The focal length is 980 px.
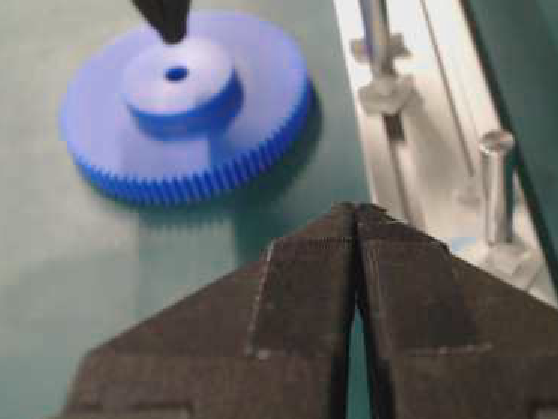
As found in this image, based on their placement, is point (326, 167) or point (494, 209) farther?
point (326, 167)

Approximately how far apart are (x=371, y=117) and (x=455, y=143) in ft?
0.135

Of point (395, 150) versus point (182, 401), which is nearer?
point (182, 401)

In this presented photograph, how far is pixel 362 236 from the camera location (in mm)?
137

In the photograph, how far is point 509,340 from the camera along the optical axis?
96 mm

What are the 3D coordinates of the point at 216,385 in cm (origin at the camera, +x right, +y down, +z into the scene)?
(-0.6, 1.6, 9.0)

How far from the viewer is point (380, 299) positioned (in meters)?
0.115

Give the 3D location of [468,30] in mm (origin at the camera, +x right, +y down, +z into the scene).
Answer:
(91, -86, 464)

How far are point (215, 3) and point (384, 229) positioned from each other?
429mm

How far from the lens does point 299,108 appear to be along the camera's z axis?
462 mm

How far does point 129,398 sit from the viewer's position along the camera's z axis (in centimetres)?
8.7

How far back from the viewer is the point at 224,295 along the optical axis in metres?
0.113

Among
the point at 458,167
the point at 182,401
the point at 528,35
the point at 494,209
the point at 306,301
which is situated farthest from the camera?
the point at 528,35

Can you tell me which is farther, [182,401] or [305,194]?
[305,194]

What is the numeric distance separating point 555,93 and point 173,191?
18.5 cm

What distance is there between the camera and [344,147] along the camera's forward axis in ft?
1.491

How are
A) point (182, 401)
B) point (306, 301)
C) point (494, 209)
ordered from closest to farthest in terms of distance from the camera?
point (182, 401)
point (306, 301)
point (494, 209)

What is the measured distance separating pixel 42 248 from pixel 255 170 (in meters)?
0.102

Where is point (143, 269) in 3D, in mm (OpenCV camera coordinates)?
(-59, 26, 428)

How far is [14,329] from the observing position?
420 mm

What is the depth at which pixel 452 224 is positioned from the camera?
386mm

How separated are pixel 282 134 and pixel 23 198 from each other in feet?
0.418

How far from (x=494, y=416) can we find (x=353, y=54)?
1.265 ft
